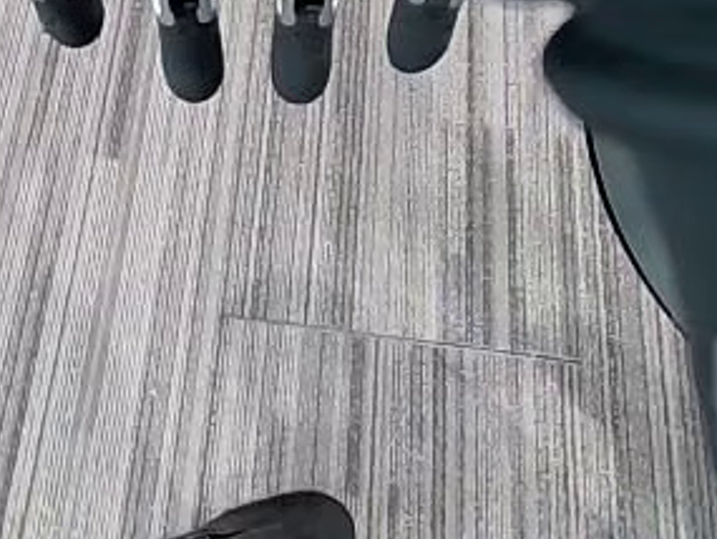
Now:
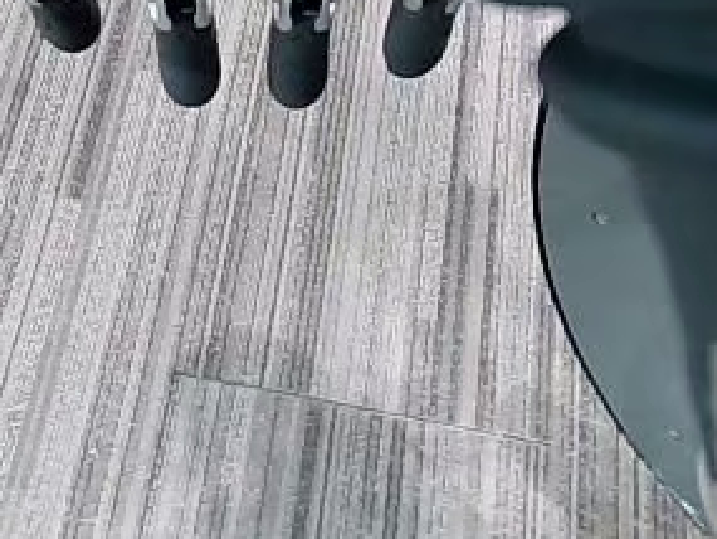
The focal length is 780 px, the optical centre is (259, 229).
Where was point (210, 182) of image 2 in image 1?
[240, 137]
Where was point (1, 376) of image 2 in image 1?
[58, 327]
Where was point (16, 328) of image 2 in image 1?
[68, 282]
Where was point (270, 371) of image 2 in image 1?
[313, 309]
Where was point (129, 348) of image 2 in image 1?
[178, 295]
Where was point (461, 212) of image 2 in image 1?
[480, 152]
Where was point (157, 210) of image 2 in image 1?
[192, 165]
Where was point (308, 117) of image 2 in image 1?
hidden
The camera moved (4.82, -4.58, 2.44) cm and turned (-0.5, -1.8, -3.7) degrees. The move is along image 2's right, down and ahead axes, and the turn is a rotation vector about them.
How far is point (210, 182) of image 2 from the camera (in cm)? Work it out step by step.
Match in image 1: (240, 137)
Lens distortion: small
With the camera's turn undone = (240, 137) rotated by (0.5, 1.8, 3.7) degrees = (271, 130)
Disparity in x = 271 − 210 = 61 px
Pixels from centre = 271 − 259 = 12 px
Depth = (focal length × move right − pixels from centre × move ahead) ÷ disparity = (780 × 4.82 − 12 × 2.44) ÷ 61 = (3759.6 − 29.28) ÷ 61 = 3730.32 ÷ 61 = 61.2 cm
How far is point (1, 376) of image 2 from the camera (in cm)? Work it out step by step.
Match in image 1: (58, 327)
Lens distortion: small
With the camera's turn undone = (58, 327) rotated by (0.5, 1.8, 3.7) degrees = (78, 307)
Disparity in x = 78 − 1 = 77 px
Pixels from centre = 78 − 259 = -181 px
Depth = (focal length × move right − pixels from centre × move ahead) ÷ disparity = (780 × 4.82 − (-181) × 2.44) ÷ 77 = (3759.6 − (-441.64)) ÷ 77 = 4201.24 ÷ 77 = 54.6 cm
